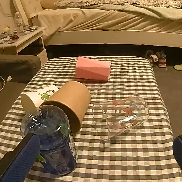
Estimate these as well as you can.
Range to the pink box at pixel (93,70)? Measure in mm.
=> It's roughly 445 millimeters from the lens.
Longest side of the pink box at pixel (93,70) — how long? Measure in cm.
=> I'd guess 9.9 centimeters.
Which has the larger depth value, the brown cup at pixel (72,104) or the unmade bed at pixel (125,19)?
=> Probably the unmade bed.
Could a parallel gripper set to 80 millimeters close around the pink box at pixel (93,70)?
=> Yep.
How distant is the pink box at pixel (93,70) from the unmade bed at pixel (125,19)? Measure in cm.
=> Straight line: 109.3 centimeters.
